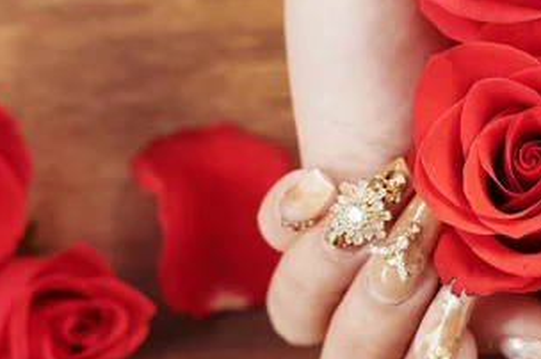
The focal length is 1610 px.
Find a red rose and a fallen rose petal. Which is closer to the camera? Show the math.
Red rose: at (509, 155), depth ≈ 29.3 cm
Fallen rose petal: at (212, 215), depth ≈ 41.0 cm
Compare the depths: 29.3 < 41.0
Closer: red rose
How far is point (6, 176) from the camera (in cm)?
37.4
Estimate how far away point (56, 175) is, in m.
0.42
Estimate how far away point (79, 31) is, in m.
0.42
